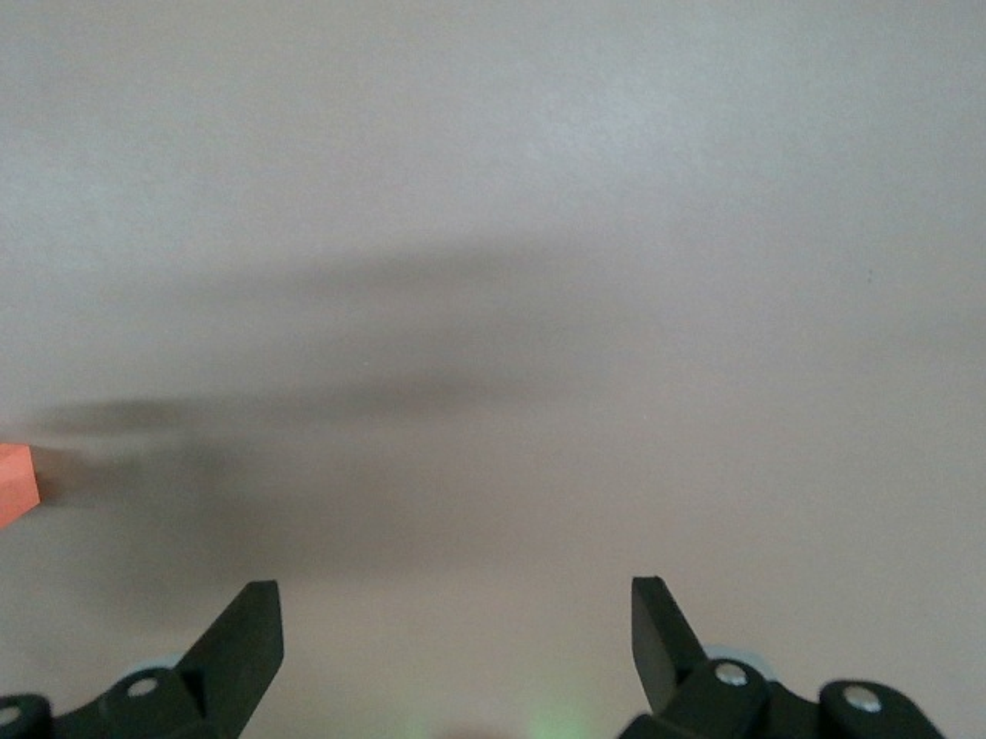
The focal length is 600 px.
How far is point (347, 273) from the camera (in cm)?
51.7
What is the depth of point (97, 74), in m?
0.480
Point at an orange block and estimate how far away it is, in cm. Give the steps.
Position in the image: (19, 485)
Edges: (20, 445), (20, 516)
Size in the image = 516 - 445 = 71 px
Physical size ≈ 6.8 cm
Distance from the camera = focal length · physical size / size in the image = 600 · 6.8 / 71 = 57.5 cm
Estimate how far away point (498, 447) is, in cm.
55.8
